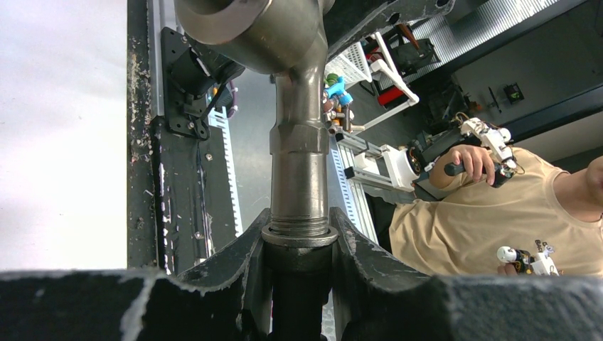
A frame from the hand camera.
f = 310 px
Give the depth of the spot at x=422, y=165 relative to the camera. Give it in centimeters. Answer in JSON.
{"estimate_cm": 102}
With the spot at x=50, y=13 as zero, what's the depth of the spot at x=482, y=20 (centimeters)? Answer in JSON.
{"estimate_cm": 334}
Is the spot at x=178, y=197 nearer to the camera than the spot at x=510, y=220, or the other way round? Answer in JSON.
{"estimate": "spot at x=178, y=197"}
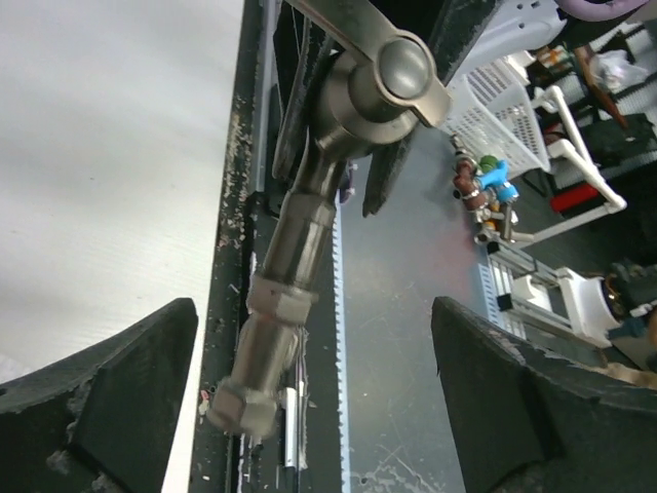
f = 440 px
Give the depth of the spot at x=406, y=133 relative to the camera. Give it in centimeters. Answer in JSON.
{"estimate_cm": 13}
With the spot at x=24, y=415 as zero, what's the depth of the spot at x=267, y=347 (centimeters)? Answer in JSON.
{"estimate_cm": 7}
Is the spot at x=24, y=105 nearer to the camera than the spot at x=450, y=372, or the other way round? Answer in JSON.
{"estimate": "spot at x=450, y=372"}
